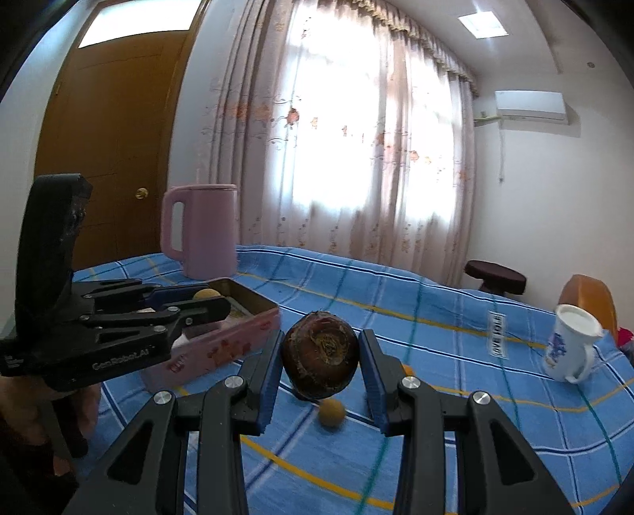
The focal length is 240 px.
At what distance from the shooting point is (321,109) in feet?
3.712

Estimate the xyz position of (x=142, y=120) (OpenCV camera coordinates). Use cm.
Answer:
(-84.4, -72.6, 75.3)

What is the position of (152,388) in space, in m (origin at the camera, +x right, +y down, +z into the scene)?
(-0.171, 0.118, 0.185)

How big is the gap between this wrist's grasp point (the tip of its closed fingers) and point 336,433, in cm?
12.0

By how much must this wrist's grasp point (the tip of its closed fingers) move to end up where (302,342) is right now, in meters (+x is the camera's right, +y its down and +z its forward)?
(-0.008, -0.006, -0.026)

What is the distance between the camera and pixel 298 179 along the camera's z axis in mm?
1199

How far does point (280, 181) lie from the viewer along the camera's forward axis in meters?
1.158

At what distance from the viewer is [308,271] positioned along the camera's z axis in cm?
51.7

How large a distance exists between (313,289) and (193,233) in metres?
0.292

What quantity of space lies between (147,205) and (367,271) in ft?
3.530

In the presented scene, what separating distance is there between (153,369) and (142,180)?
1.104 m

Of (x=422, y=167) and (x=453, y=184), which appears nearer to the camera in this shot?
(x=422, y=167)

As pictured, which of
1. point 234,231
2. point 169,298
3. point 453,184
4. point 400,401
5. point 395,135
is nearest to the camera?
point 400,401

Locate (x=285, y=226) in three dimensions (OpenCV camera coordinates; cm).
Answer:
(-17.8, -23.8, 122.5)

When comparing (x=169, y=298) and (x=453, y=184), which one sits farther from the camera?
(x=453, y=184)

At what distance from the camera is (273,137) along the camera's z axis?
107.5cm

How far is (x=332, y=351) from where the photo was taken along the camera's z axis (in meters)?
0.105

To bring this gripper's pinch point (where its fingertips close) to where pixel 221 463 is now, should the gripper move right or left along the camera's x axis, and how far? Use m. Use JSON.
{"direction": "left", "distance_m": 0.026}

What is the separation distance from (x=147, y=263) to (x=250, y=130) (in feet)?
2.770

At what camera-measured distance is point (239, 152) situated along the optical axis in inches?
39.32

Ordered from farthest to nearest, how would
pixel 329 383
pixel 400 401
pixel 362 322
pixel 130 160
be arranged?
pixel 130 160 > pixel 362 322 > pixel 329 383 > pixel 400 401

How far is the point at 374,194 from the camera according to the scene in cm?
142.8

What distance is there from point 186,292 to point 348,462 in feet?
0.628

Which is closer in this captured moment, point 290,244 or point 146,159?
point 146,159

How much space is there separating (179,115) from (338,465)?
1360mm

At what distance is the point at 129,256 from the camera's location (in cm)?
91.8

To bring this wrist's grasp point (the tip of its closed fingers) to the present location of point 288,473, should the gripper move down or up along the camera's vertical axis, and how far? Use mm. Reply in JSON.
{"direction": "down", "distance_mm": 116}
